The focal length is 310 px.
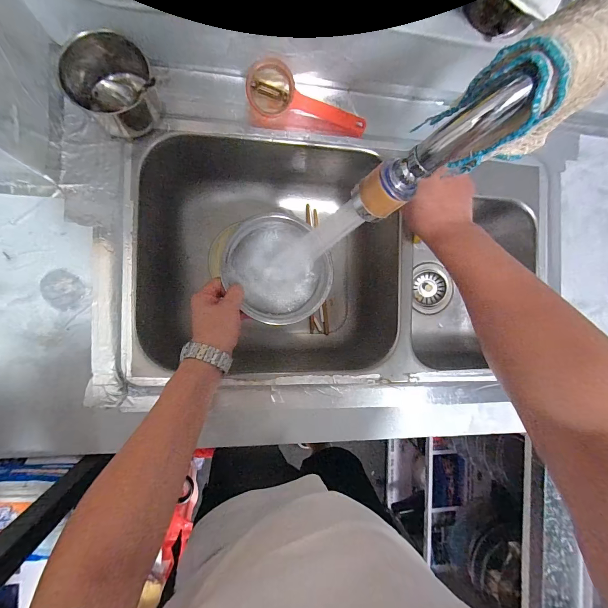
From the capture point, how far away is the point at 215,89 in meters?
0.481

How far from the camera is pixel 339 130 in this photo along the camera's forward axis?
0.496 m

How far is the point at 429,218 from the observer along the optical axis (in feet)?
1.170

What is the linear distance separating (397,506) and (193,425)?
3.868ft

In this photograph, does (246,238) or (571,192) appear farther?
(571,192)

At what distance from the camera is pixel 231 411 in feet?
1.563

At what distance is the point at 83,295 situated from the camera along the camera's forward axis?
454mm

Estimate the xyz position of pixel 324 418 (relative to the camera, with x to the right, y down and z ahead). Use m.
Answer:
(0.033, 0.185, 0.506)

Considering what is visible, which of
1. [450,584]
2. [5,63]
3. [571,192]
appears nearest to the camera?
[5,63]

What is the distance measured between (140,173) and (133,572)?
47.6cm

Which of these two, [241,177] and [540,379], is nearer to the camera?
[540,379]

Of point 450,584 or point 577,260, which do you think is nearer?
point 577,260

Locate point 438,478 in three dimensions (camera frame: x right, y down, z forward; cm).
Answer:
(43.5, 56.4, 101.1)

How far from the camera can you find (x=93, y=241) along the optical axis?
452 millimetres

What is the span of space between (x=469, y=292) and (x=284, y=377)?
295 mm

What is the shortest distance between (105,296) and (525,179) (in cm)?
74.3

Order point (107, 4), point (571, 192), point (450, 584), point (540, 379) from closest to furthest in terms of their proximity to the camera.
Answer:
1. point (540, 379)
2. point (107, 4)
3. point (571, 192)
4. point (450, 584)

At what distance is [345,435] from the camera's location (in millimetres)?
511

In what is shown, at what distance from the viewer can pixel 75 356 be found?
45.0 cm

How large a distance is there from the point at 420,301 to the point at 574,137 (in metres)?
0.402

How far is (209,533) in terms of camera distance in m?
0.424

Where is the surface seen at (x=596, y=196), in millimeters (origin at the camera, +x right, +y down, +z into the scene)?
(550, -203, 589)

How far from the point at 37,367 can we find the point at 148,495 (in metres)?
0.280
